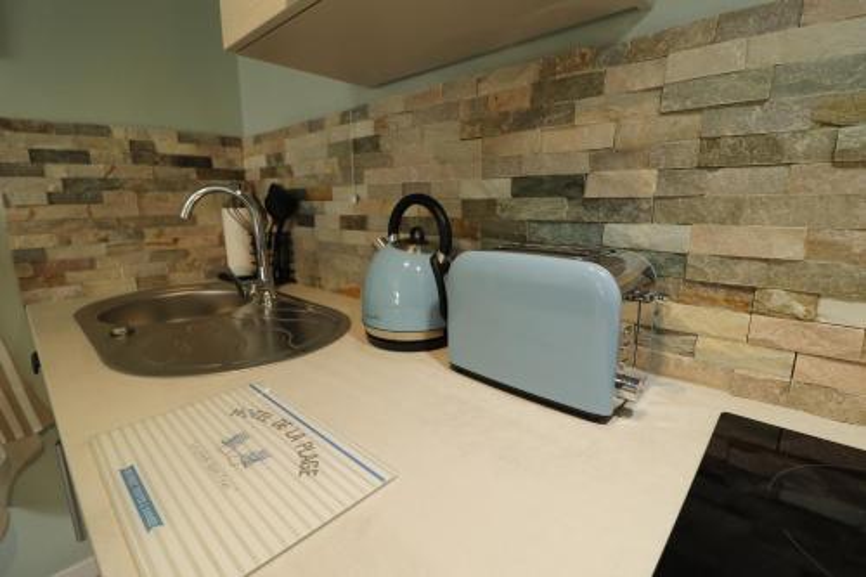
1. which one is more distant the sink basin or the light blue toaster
The sink basin.
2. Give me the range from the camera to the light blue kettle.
785 mm.
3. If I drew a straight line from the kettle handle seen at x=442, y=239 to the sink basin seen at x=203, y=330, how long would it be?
594 mm.
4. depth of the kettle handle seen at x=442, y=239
792 mm.
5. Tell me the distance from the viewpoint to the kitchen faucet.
1110 mm.
